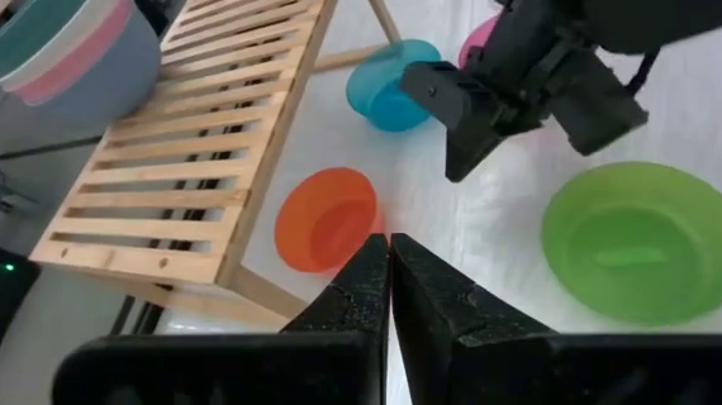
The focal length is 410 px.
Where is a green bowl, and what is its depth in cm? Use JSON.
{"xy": [647, 247], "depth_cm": 30.4}
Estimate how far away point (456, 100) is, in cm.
22.6
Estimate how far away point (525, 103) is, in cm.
26.1
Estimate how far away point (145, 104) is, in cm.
44.8
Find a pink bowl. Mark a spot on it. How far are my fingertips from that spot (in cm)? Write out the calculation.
Where the fingertips would meet: pixel (387, 253), depth: about 11.0 cm
Pink bowl: pixel (69, 70), depth: about 36.5 cm
Forward = object depth - fingertip depth = 36.5 - 11.0 = 25.5 cm
Right of the fingertips: about -26.2 cm
Down from the fingertips: about -12.0 cm
Straight-line distance = sqrt(forward^2 + right^2 + down^2) = sqrt(25.5^2 + (-26.2)^2 + (-12.0)^2) = 38.5 cm
